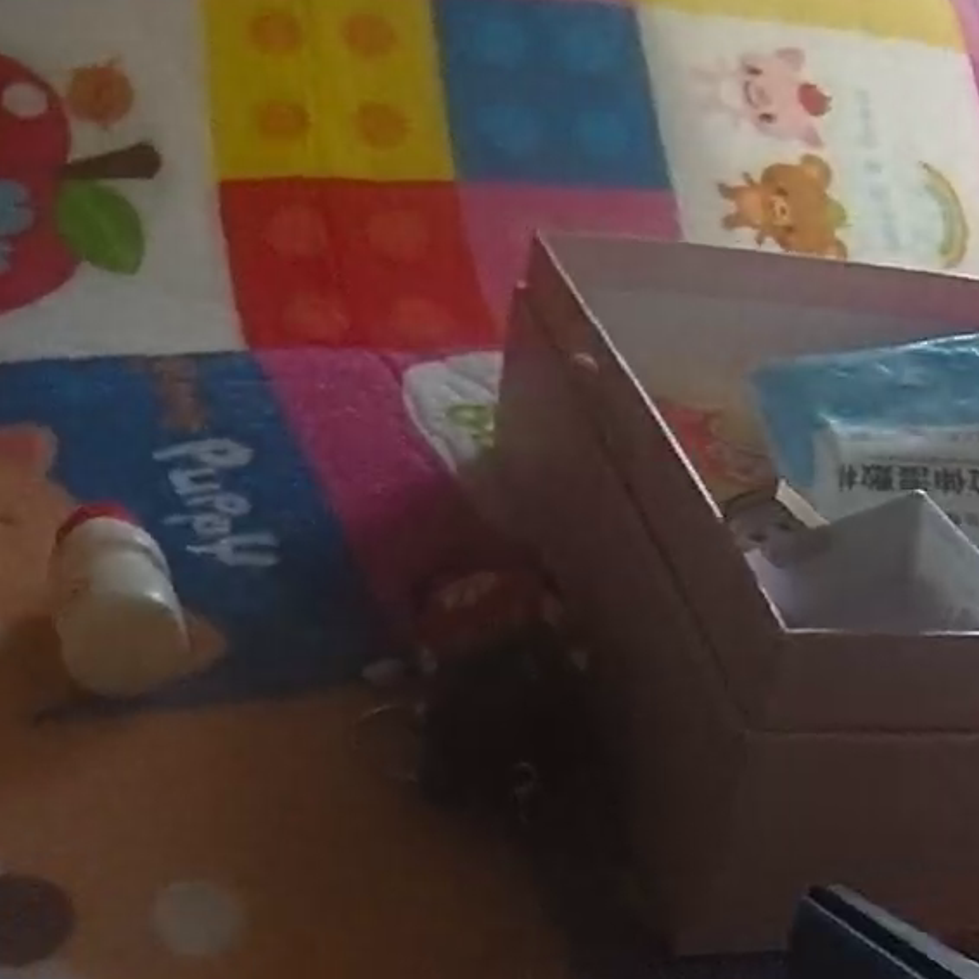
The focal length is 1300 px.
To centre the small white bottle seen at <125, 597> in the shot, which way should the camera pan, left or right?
left

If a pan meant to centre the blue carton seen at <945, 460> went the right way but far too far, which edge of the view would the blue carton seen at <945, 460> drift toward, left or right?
left

